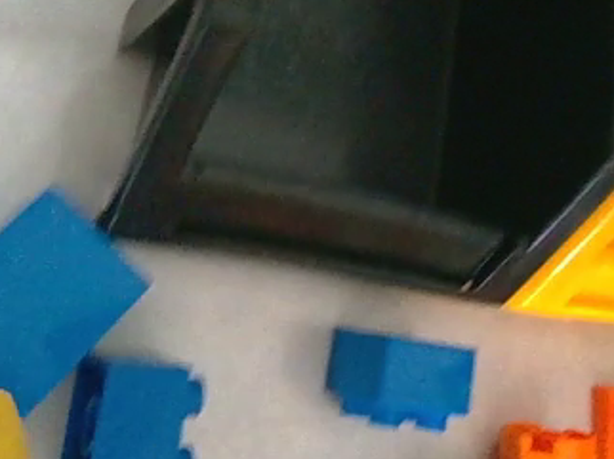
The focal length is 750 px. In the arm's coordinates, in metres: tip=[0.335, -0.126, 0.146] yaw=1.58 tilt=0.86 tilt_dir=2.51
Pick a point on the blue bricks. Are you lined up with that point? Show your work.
Blue bricks: pixel (130, 433)
Where the gripper would land if lowered straight down: (153, 371)
Gap right in the image ≈ -0.004 m
Gap up in the image ≈ -0.013 m
Image right, in the arm's axes = (cos(yaw), sin(yaw)) = (cos(1.58), sin(1.58)) = (-0.009, 1.000)
Image up, in the arm's axes = (-sin(yaw), cos(yaw)) = (-1.000, -0.009)
Move = gap right · image right + gap up · image up = -0.004 · (-0.009, 1.000) + (-0.013) · (-1.000, -0.009) = (0.013, -0.004) m
New position = tip + move = (0.335, -0.126) + (0.013, -0.004) = (0.348, -0.130) m
Length of the move = √(0.013² + (-0.004)²) = 0.014 m
Lined up (within 0.02 m)? 0.014 < 0.02, so yes
